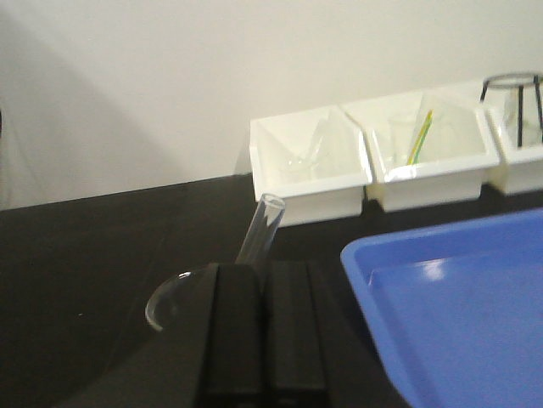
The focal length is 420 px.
What's the 3D distance pixel 178,170 to pixel 366,175 (millimetres)? About 420 mm
What's the range from the camera to pixel 268,35 (millimetres)? About 746 mm
For this image, determine the depth of pixel 491,342. Answer in millimetres. About 331 mm
distance camera pixel 216,253
Answer in millimetres. About 547 mm
Please give distance of pixel 138,63 from pixel 491,342. Answer in millimetres. About 683 mm
Going by depth from the camera, is pixel 366,175 the nearer one relative to pixel 178,170? Return a boolean. True
Camera-to-pixel 138,63 range (millimetres)? About 760 mm
